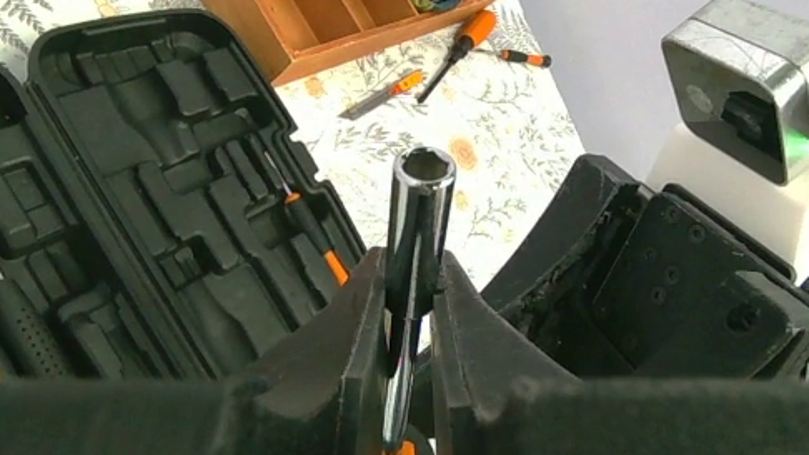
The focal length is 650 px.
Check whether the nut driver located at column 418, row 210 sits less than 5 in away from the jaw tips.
yep
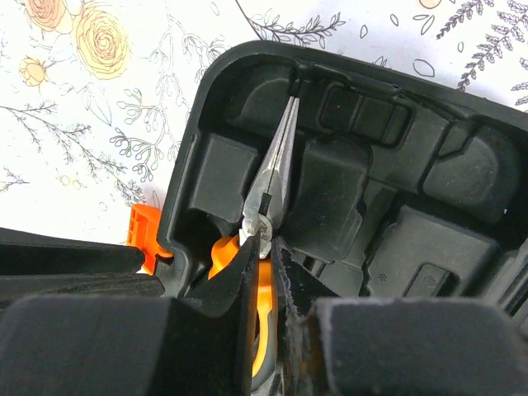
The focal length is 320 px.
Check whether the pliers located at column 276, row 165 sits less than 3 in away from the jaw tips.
yep
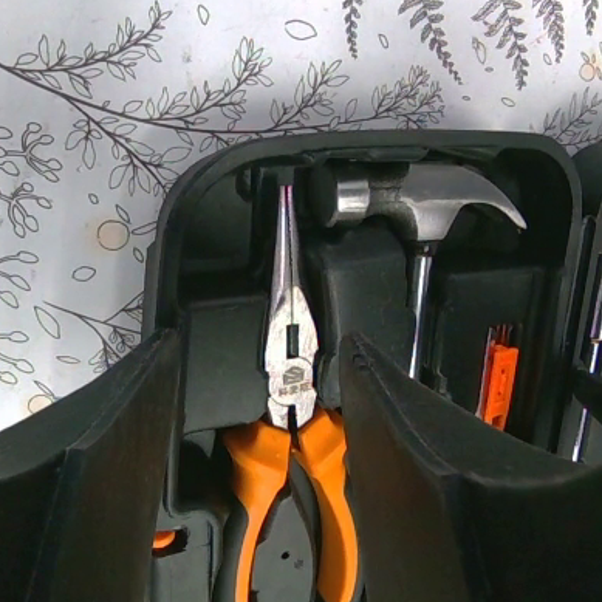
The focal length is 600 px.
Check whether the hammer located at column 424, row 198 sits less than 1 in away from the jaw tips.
nope
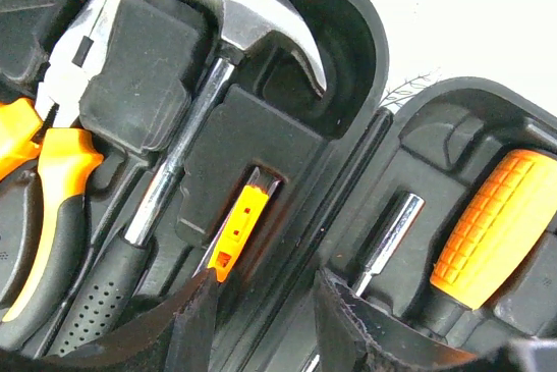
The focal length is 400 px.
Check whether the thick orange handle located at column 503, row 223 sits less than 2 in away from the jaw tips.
nope
